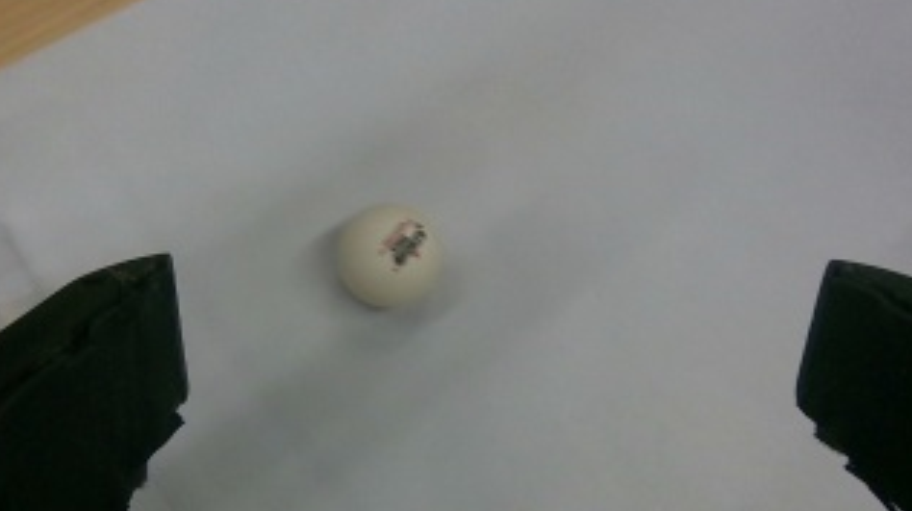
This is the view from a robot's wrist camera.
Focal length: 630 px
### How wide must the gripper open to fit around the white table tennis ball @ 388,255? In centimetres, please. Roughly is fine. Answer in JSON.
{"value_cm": 4}

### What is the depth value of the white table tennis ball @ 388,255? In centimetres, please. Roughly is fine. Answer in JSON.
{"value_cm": 22}

